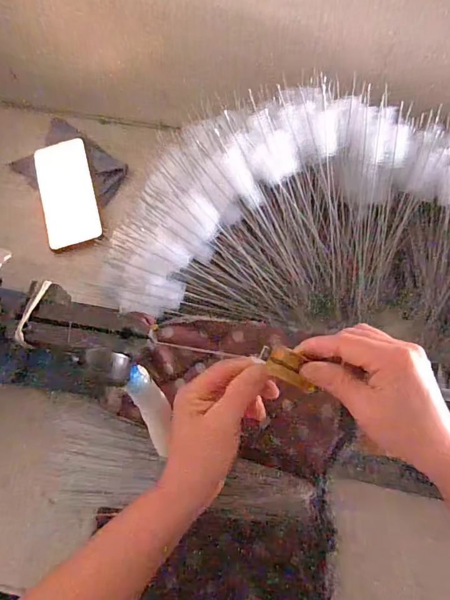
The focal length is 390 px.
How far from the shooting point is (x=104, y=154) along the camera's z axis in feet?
1.891

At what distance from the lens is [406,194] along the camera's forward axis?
0.435 meters

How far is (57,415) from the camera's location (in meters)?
0.453

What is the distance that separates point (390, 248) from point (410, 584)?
1.167 ft

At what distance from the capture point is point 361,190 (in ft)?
1.391

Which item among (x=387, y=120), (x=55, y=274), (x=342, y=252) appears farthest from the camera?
(x=55, y=274)

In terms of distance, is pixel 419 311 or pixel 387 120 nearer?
pixel 387 120

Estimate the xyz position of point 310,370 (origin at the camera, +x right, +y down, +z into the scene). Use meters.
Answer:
(0.064, 0.052, 0.289)

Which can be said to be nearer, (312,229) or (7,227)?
(312,229)

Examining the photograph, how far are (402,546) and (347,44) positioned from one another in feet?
1.800

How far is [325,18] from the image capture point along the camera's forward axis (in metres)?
0.419

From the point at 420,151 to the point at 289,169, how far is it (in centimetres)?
15.7

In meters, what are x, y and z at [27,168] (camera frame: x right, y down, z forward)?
(-0.291, -0.194, 0.576)

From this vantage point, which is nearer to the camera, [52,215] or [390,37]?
[390,37]

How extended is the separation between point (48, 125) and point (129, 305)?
360mm

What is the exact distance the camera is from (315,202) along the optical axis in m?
0.422

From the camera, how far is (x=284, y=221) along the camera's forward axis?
0.423 m

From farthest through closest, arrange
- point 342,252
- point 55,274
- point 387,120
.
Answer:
point 55,274 > point 342,252 > point 387,120

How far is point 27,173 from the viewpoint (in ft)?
1.877

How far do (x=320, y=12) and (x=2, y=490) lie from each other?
62.3 centimetres

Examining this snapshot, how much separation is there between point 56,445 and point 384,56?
1.897 ft

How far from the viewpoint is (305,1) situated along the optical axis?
408 millimetres

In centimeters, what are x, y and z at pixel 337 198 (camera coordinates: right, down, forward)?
(12.3, -11.1, 42.5)
